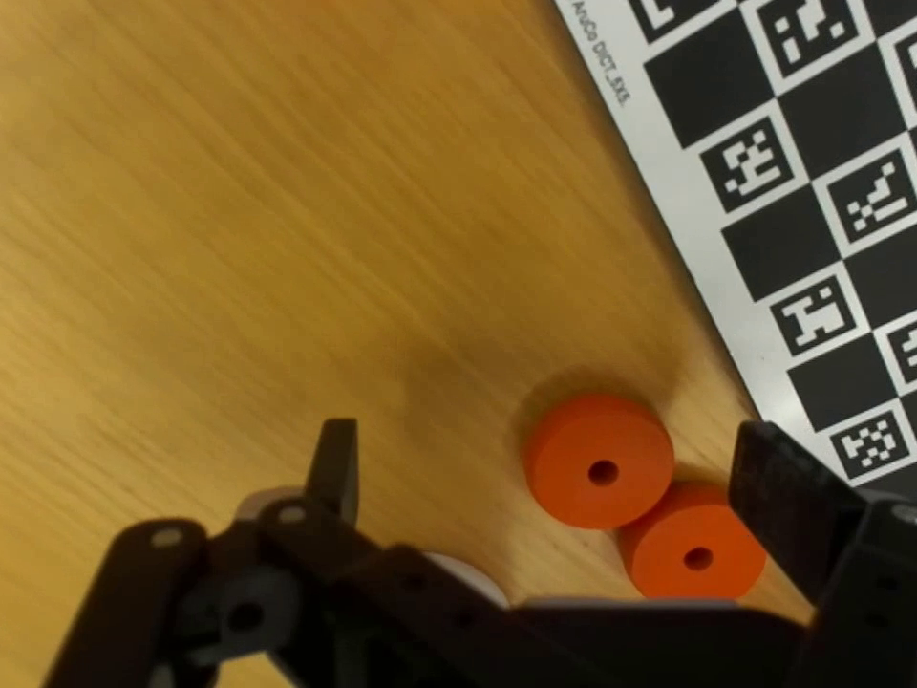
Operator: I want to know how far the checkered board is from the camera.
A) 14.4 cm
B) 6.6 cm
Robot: A)
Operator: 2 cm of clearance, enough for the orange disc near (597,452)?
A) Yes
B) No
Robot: B)
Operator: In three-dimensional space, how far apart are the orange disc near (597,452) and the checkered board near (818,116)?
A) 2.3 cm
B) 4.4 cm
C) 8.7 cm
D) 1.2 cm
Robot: C)
